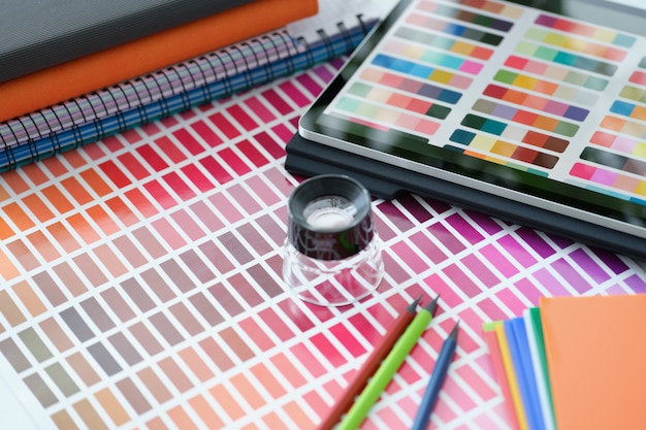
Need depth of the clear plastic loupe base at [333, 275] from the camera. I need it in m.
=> 0.646 m
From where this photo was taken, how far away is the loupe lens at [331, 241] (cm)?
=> 61.0 cm
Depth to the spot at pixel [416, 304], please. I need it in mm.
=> 629 mm
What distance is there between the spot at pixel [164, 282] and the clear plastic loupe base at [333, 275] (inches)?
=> 2.8 in
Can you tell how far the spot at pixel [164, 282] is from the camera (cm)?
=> 64.9 cm
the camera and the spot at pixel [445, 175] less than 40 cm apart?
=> No
